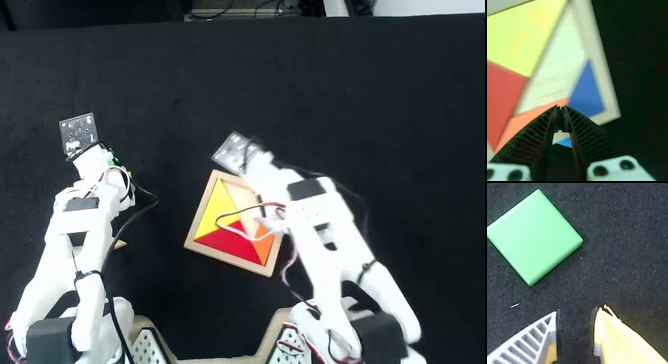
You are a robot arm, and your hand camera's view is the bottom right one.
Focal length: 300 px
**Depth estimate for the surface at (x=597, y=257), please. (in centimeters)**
About 15.0 cm

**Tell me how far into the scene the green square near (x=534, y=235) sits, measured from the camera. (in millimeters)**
About 140 mm

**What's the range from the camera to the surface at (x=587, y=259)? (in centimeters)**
About 14.9 cm

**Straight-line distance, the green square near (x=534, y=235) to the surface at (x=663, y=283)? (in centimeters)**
About 6.9 cm

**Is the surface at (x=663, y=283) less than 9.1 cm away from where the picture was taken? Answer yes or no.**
No

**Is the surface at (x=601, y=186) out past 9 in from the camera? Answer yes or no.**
No

